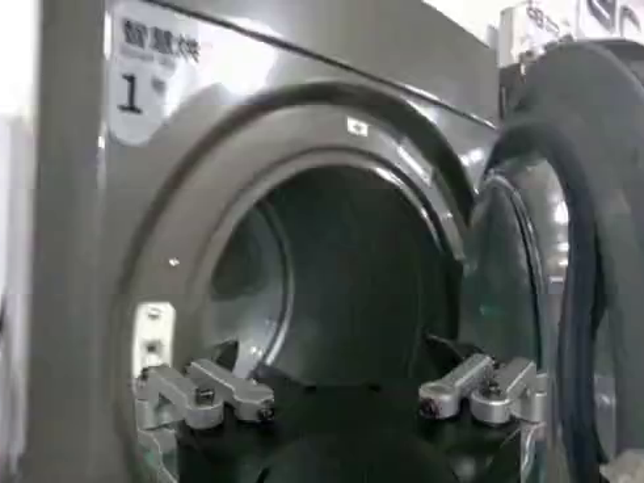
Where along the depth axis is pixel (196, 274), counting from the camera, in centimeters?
About 41.7cm from the camera.
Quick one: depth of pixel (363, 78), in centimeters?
The camera is 54.0cm from pixel (363, 78).
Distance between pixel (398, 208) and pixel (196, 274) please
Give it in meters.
I'd say 0.322m.
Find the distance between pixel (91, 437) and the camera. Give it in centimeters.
Somewhere near 35.7cm.
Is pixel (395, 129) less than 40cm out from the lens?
No
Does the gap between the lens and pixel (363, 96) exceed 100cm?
No
